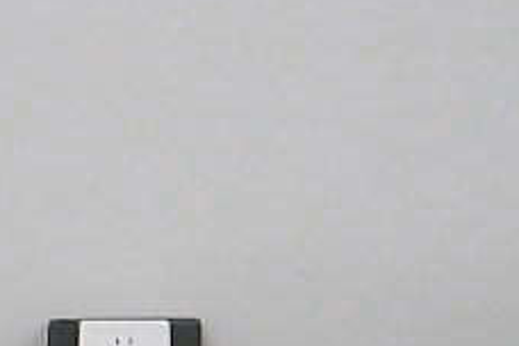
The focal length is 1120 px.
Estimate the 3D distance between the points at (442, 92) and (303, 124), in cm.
12.6
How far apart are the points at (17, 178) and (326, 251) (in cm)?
29.7
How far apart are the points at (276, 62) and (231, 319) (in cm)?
25.0
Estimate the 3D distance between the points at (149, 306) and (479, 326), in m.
0.324
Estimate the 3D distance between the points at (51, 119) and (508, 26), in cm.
41.2
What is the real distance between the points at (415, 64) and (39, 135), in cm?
34.0
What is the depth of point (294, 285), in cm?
107.6
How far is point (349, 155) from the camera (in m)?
1.019
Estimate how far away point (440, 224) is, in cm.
105.0
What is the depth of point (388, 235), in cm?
105.4
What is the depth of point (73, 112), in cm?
99.7
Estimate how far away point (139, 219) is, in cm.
104.3
